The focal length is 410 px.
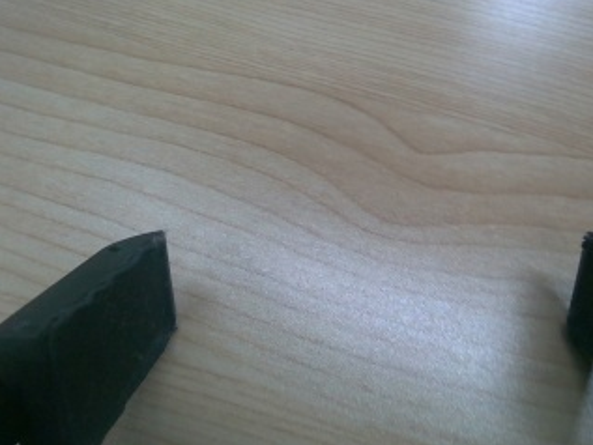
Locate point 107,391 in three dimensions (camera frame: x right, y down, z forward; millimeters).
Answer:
(-30, 27, 67)

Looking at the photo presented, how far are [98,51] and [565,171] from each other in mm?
153

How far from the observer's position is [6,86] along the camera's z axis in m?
0.139

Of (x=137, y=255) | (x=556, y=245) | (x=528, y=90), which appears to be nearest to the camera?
(x=137, y=255)

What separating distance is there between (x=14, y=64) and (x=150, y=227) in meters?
0.083

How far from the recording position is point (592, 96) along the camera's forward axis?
0.118m

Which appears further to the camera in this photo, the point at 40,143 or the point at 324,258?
the point at 40,143

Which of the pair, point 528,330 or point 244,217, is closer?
point 528,330

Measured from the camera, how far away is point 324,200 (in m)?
0.110

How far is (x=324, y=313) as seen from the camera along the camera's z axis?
9.7 centimetres

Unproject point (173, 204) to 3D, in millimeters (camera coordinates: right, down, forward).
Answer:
(-33, -5, 114)

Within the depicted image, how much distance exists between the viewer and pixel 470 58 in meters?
0.129

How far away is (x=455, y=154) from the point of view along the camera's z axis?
113 mm

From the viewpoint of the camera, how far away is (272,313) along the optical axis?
9.8 centimetres

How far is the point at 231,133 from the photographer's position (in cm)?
12.3

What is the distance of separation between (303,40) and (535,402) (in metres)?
0.126

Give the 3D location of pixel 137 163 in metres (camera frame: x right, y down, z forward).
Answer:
(-0.045, -0.017, 0.121)

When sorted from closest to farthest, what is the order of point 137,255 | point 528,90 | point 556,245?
point 137,255 < point 556,245 < point 528,90

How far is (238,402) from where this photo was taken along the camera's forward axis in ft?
0.294

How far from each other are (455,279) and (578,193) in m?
0.045

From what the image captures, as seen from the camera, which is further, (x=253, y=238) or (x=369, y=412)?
(x=253, y=238)

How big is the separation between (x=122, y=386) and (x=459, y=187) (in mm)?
91

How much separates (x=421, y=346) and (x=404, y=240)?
0.088 ft
